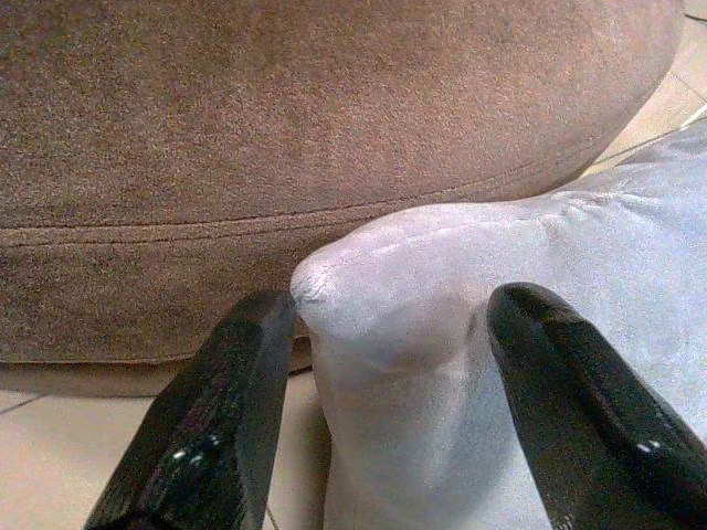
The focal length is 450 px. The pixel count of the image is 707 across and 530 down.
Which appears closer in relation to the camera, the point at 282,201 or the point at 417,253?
the point at 417,253

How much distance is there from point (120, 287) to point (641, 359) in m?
0.19

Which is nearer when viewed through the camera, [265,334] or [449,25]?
[265,334]

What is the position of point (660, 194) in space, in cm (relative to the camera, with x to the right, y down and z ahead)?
(11.3, -2.5, 16.5)

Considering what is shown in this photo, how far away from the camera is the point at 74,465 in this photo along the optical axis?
0.38 meters

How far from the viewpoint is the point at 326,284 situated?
109 mm

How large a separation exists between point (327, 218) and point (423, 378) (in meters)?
0.07

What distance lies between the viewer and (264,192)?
0.505 ft

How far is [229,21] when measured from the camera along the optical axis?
0.14 m

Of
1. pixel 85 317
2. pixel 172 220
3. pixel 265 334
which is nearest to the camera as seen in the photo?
pixel 265 334

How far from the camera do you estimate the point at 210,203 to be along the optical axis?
0.504ft

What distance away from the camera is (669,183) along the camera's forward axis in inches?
6.73

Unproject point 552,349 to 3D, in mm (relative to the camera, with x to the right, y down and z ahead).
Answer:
(33, 14, 74)

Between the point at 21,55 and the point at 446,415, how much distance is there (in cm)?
15.3

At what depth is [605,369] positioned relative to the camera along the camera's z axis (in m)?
0.07

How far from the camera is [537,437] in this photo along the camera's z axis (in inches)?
3.16

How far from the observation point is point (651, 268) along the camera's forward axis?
0.15m

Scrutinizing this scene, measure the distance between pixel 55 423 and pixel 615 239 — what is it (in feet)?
1.48

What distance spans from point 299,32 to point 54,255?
11.4 centimetres

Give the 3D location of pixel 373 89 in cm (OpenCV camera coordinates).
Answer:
(0.7, -6.0, 15.6)

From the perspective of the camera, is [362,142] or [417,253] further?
[362,142]

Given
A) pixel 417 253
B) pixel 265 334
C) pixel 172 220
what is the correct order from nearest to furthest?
pixel 265 334
pixel 417 253
pixel 172 220
